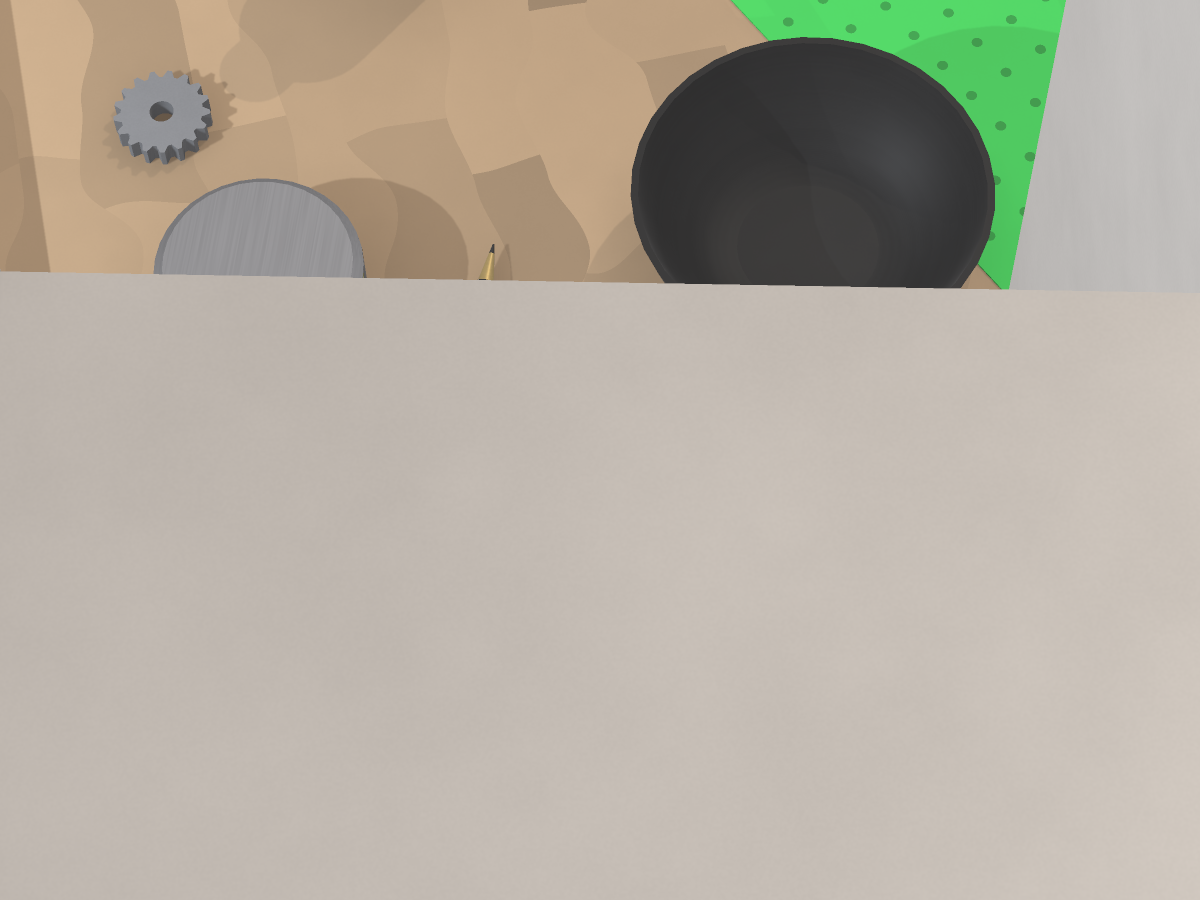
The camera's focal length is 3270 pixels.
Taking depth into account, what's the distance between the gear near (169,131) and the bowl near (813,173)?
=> About 0.27 m.
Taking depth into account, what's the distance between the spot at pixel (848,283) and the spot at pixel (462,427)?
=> About 0.73 m.
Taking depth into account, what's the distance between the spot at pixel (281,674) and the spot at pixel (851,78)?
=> About 0.79 m.
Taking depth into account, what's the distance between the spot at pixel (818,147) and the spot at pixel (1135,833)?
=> About 0.80 m.
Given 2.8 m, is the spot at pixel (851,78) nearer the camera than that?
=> yes
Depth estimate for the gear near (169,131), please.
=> Maybe 1.38 m.
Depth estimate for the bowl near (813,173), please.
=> Depth: 1.37 m.
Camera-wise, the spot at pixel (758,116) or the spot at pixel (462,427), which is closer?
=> The spot at pixel (462,427), I think.
